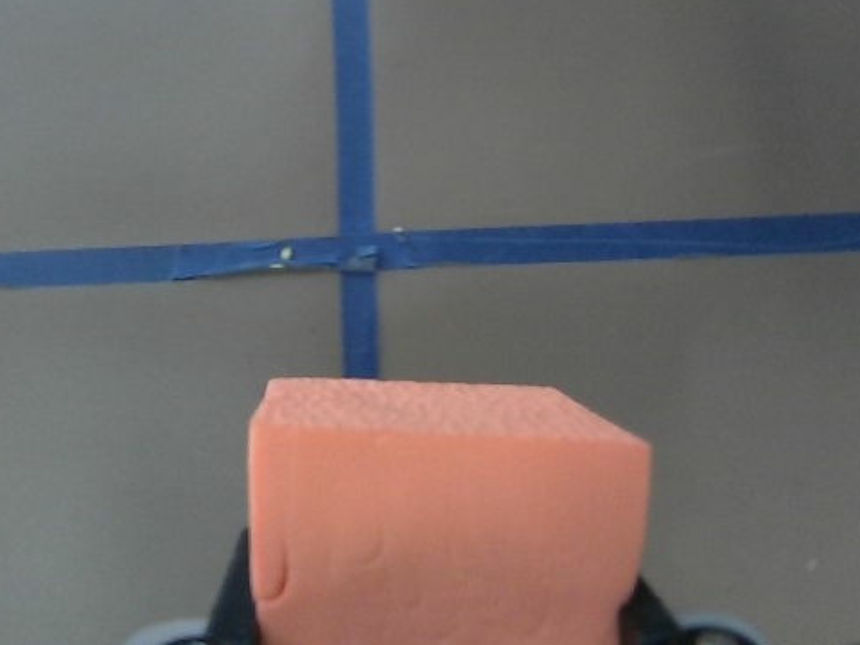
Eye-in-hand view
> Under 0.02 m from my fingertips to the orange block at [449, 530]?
No
